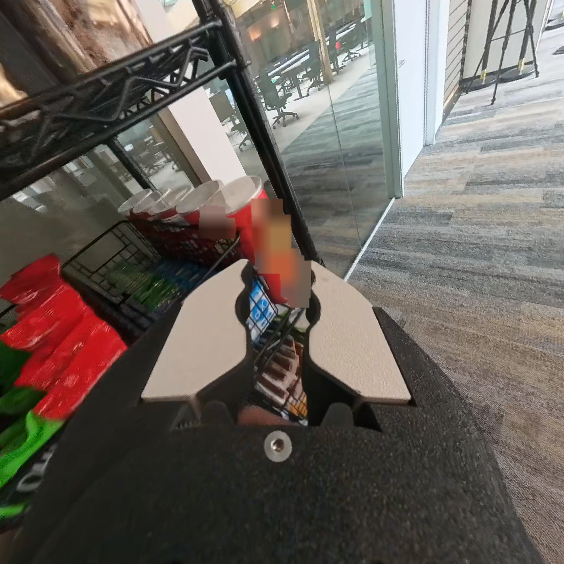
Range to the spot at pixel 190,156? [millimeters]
about 690 millimeters

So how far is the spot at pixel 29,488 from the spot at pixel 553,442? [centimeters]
about 141.2 centimeters

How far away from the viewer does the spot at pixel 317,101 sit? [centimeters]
about 111.6 centimeters

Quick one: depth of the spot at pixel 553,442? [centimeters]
about 85.2 centimeters

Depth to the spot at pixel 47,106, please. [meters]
about 0.141 meters

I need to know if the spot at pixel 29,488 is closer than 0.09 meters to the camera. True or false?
false

